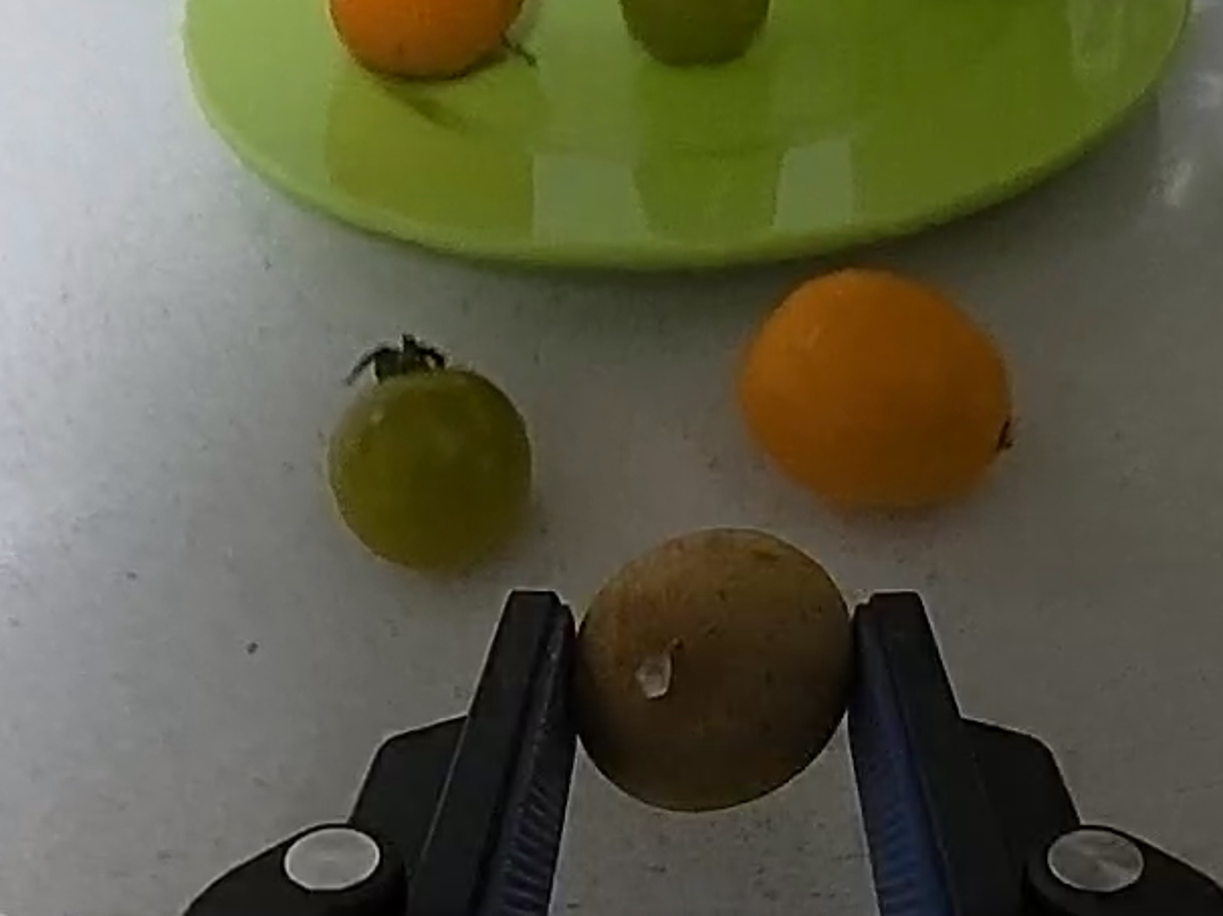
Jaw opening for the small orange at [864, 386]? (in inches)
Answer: 1.4 in
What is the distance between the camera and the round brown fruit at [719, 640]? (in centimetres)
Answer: 10.7 cm
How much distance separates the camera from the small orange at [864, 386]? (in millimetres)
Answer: 160 mm
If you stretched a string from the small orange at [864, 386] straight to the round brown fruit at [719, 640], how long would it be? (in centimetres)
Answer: 5.9 cm
